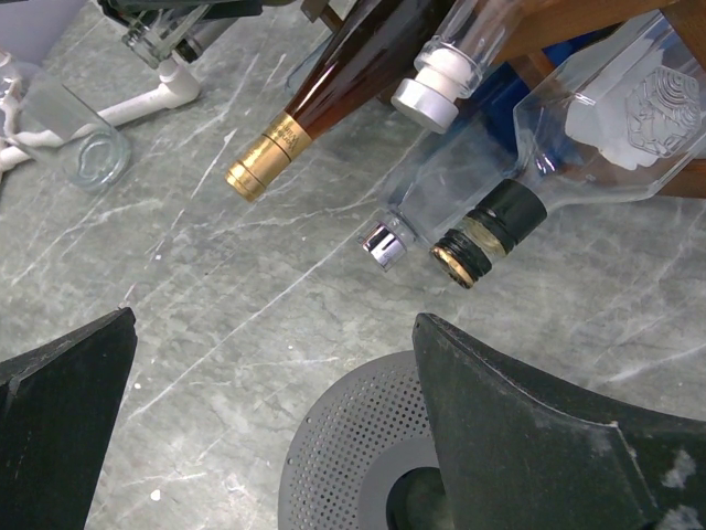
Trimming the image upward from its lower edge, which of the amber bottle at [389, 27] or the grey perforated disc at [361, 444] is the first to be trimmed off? The grey perforated disc
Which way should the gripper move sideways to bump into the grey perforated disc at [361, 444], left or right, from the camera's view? Right
